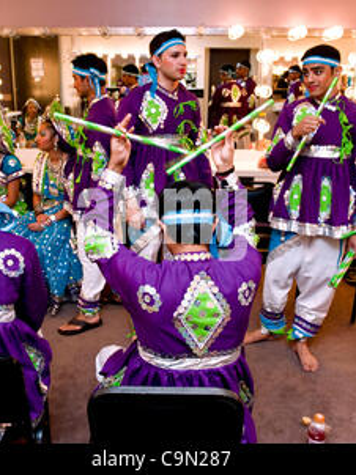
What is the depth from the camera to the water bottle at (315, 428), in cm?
211.5
